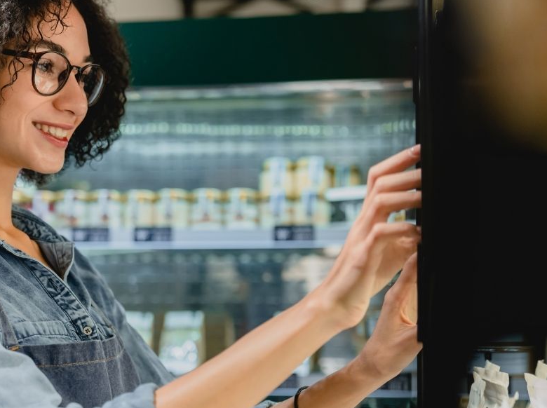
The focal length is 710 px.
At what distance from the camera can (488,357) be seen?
1116mm

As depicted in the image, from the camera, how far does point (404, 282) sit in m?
1.08

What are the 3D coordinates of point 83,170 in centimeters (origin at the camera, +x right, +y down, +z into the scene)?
(-68, -12, 247)

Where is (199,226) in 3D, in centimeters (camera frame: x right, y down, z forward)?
(-24, 7, 228)

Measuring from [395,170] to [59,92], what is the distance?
55cm

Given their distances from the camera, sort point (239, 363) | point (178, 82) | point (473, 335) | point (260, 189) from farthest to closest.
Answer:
point (260, 189) → point (178, 82) → point (473, 335) → point (239, 363)

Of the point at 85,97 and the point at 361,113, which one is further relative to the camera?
the point at 361,113

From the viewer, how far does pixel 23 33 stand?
111 cm

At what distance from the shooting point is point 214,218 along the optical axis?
229cm

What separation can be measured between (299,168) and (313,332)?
1.46 m

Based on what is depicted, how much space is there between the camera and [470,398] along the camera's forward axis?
3.69 feet

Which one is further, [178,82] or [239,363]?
[178,82]

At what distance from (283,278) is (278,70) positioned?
2.46 feet

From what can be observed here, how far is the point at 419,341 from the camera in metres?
1.09

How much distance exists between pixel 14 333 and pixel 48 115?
358mm

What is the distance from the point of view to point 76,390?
1.05 meters

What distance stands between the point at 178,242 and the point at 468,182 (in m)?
1.25

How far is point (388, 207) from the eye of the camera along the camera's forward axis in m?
0.98

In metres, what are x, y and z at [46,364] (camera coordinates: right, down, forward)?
(-0.34, 0.24, 1.02)

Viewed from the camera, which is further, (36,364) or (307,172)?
(307,172)

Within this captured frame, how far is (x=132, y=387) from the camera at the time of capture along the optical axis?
122 centimetres

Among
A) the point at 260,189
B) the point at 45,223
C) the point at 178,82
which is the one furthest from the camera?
the point at 260,189

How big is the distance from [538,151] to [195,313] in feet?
4.96
